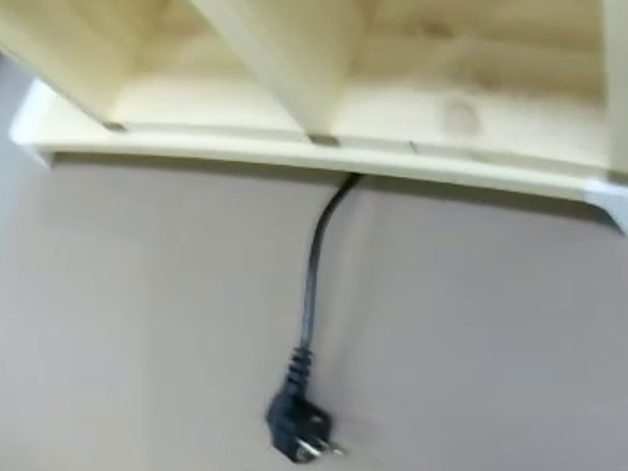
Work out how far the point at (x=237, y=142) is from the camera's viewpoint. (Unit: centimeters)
44.4
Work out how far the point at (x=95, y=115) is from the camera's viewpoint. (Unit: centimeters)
48.1
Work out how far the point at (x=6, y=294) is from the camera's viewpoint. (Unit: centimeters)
58.0
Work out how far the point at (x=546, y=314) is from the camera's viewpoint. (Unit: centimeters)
36.4
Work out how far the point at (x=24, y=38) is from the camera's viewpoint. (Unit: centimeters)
40.1
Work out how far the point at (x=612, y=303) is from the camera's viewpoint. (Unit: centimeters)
34.9
